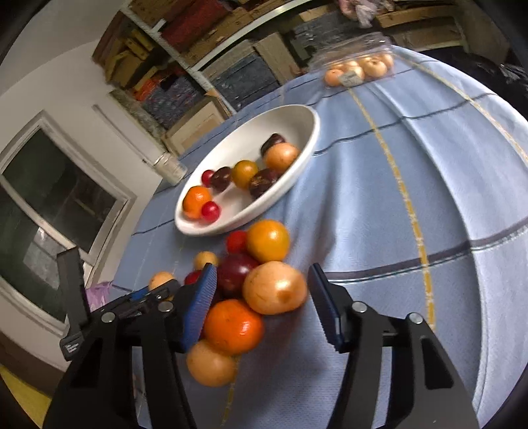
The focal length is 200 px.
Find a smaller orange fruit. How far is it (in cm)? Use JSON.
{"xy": [198, 195], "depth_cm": 26.8}
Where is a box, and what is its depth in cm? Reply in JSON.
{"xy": [272, 48], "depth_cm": 93.0}
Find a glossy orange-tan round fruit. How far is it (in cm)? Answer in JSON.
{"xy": [233, 328], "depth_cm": 12.5}
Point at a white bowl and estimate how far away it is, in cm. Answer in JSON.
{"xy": [294, 121], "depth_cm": 28.5}
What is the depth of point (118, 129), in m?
1.20
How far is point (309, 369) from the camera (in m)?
0.10
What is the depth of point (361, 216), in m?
0.15
